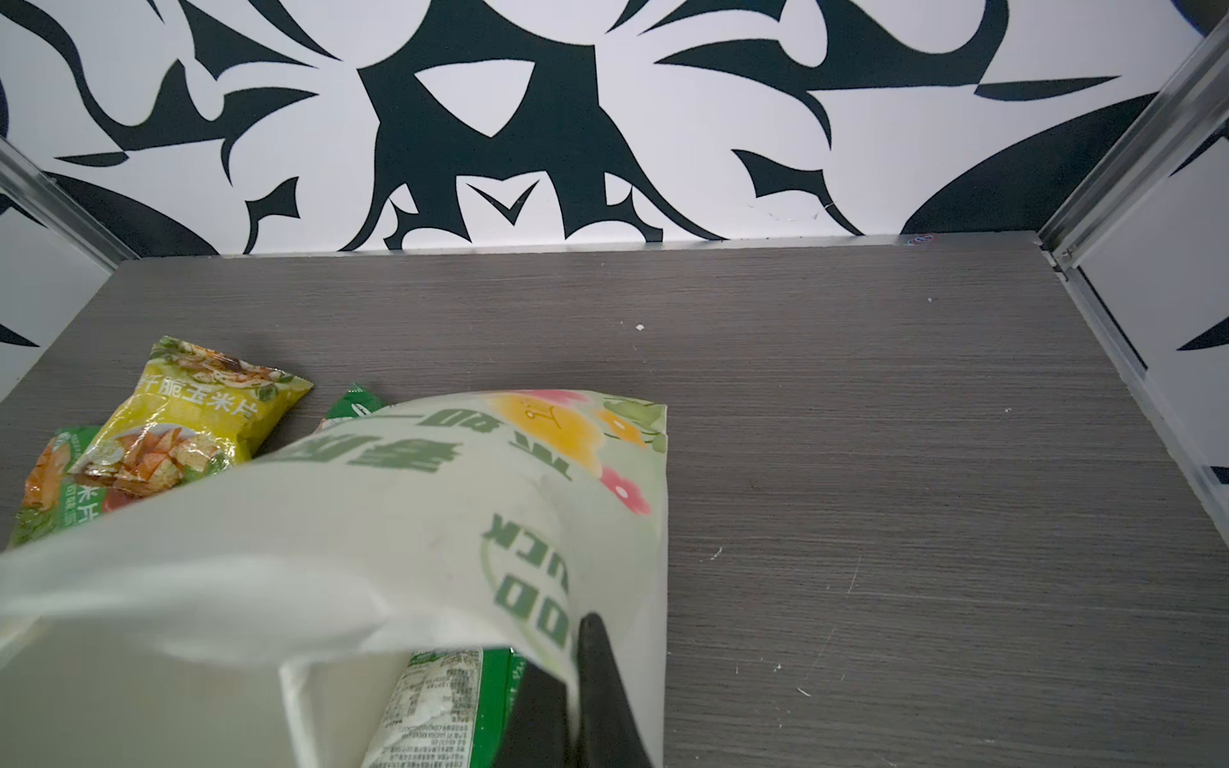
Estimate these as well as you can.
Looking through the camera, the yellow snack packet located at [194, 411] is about 14 in away.
